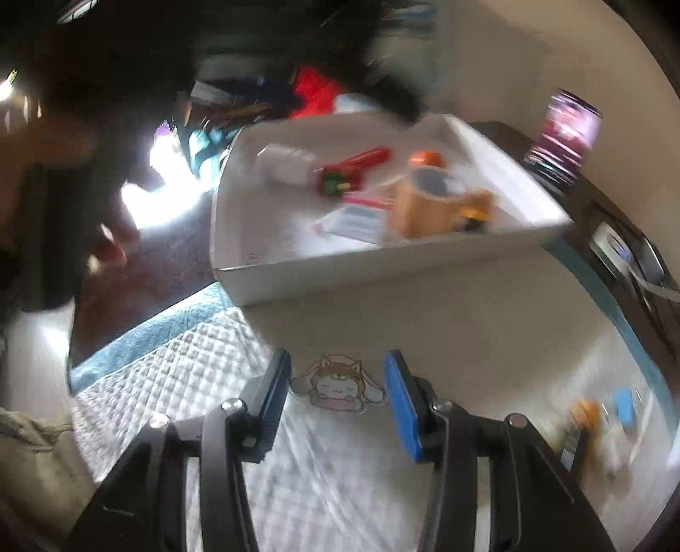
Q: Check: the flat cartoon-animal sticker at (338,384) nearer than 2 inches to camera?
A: no
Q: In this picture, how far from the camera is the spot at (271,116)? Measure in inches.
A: 45.7
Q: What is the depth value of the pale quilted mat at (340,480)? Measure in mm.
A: 108
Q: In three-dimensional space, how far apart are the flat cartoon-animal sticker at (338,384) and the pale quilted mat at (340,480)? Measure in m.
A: 0.054
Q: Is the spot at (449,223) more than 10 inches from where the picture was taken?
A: no
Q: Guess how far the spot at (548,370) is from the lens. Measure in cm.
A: 13.4
